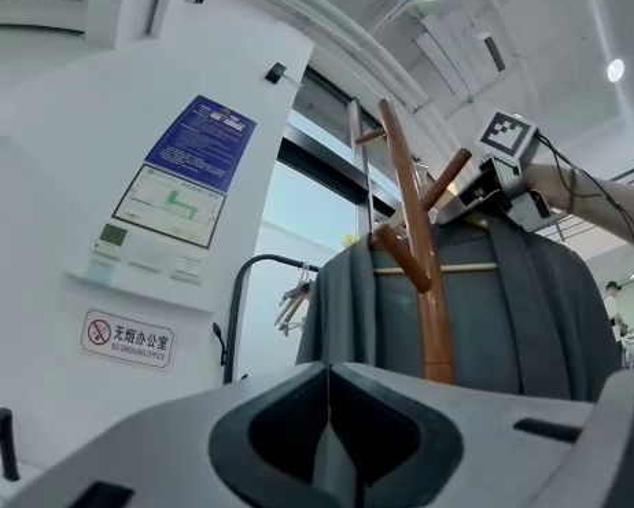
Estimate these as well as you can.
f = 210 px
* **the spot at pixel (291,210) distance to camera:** 133 centimeters
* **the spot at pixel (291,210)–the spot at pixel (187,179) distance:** 77 centimeters
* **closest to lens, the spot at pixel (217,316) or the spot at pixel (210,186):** the spot at pixel (217,316)
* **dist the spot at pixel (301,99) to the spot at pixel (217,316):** 243 centimeters
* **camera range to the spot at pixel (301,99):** 204 centimeters
